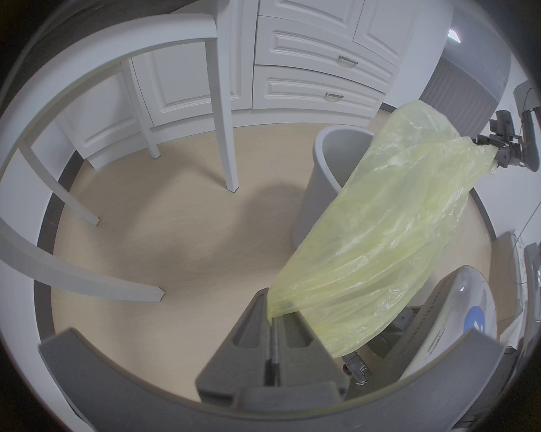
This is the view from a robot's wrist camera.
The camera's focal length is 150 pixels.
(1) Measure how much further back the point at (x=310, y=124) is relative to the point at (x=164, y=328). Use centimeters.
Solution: 44.4
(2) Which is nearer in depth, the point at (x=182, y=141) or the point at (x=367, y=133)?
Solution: point at (x=367, y=133)
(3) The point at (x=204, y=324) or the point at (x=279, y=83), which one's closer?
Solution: point at (x=204, y=324)
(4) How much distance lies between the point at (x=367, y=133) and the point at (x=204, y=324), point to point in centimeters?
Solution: 48.6
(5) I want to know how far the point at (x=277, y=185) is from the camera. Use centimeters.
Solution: 43.4
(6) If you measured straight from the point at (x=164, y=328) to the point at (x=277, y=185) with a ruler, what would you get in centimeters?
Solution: 46.9
